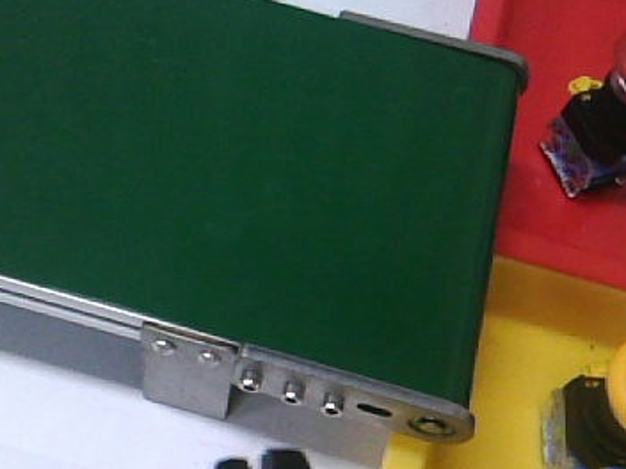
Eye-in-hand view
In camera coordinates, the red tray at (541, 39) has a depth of 46.5cm.
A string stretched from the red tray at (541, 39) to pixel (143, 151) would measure 24.2cm.
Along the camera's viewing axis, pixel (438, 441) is 29.8cm out.
